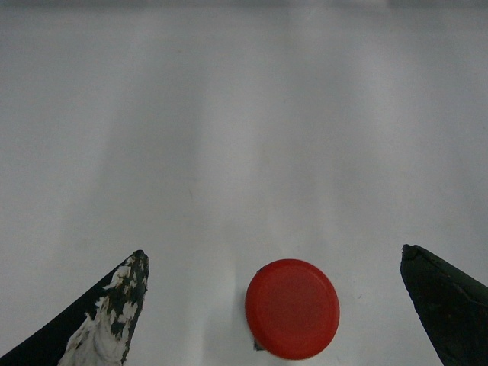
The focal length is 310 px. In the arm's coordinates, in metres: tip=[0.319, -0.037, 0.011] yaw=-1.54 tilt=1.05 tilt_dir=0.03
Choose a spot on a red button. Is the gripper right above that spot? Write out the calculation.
Red button: pixel (292, 308)
Where the gripper would land: (272, 283)
Error right in the image ≈ 0.008 m
Error up in the image ≈ -0.010 m
Image right, in the arm's axes = (cos(yaw), sin(yaw)) = (cos(-1.54), sin(-1.54)) = (0.031, -1.000)
Image up, in the arm's axes = (-sin(yaw), cos(yaw)) = (1.000, 0.031)
Move = error right × image right + error up × image up = 0.008 × (0.031, -1.000) + (-0.010) × (1.000, 0.031) = (-0.010, -0.008) m
Goal = tip + move = (0.319, -0.037) + (-0.010, -0.008) = (0.309, -0.045) m
Distance to move = √((-0.010)² + (-0.008)²) = 0.013 m
Lined up (within 0.02 m)? 0.013 < 0.02, so yes
